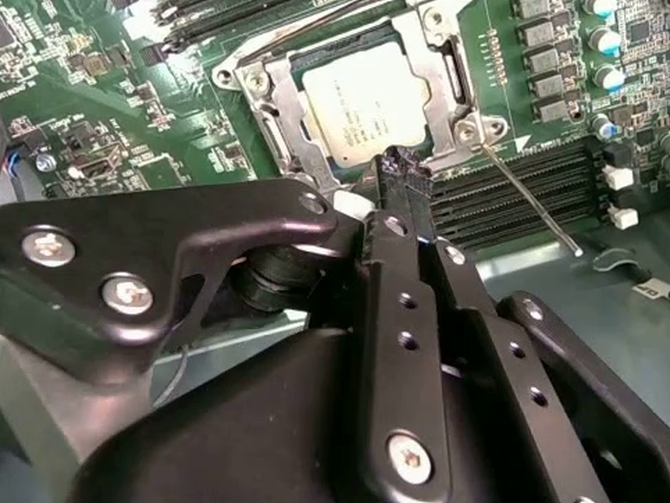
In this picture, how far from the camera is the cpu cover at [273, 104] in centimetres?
Looks like 21.2 centimetres.
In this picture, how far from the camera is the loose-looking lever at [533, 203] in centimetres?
Looks like 22.8 centimetres.
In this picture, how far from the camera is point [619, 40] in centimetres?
Looks like 19.0 centimetres.
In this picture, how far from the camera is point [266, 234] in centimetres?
Looks like 10.2 centimetres.
